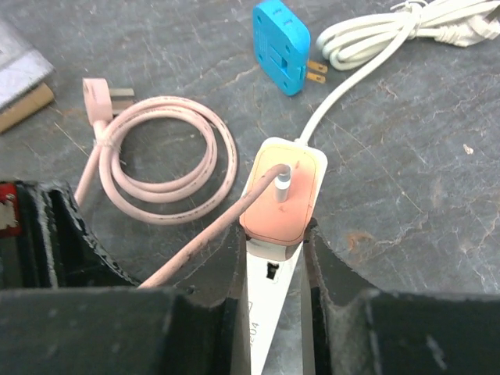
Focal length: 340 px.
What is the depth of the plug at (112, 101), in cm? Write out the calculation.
Actual span ≈ 4.0 cm
Edges: (84, 101), (133, 101)
Span in pixels = 133 - 84 = 49 px
Distance from the camera = focal length * actual span / span in pixels = 340 * 4.0 / 49 = 27.8 cm
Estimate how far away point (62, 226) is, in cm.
12.9
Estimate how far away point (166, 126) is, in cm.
28.0
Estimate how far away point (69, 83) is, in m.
0.294
